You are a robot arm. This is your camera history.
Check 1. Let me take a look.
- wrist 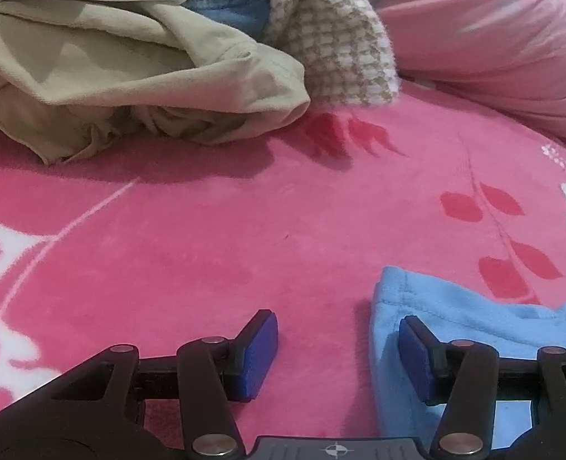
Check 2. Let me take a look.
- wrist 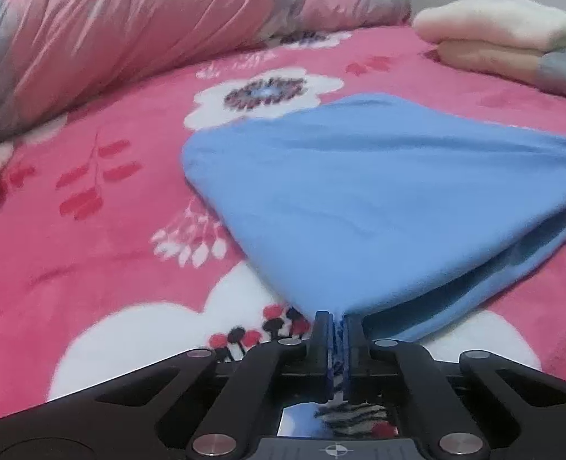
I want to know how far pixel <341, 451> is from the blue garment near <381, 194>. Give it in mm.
211
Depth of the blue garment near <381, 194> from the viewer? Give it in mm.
256
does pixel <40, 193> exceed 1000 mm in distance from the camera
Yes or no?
No
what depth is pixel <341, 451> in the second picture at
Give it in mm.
60
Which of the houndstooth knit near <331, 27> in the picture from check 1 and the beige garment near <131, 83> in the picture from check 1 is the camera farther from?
houndstooth knit
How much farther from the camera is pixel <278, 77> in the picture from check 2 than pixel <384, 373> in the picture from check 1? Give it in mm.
519
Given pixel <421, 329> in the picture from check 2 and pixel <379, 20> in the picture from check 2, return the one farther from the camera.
pixel <379, 20> in the picture from check 2
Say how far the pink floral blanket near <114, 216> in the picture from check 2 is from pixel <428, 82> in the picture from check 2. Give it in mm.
466
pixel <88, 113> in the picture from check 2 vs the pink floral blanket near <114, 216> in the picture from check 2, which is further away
pixel <88, 113> in the picture from check 2
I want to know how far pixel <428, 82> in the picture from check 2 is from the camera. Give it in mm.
563
